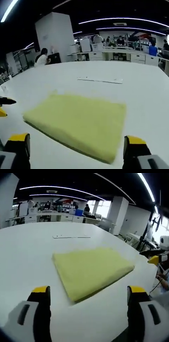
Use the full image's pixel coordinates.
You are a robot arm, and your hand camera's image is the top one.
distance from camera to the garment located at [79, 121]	0.267 m
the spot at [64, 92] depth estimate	0.463 m
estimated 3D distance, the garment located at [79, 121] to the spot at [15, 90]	0.737 m
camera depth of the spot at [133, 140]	0.075 m
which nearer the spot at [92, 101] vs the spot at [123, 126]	the spot at [123, 126]
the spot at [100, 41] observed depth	3.951 m
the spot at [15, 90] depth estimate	0.641 m
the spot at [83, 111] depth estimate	0.310 m
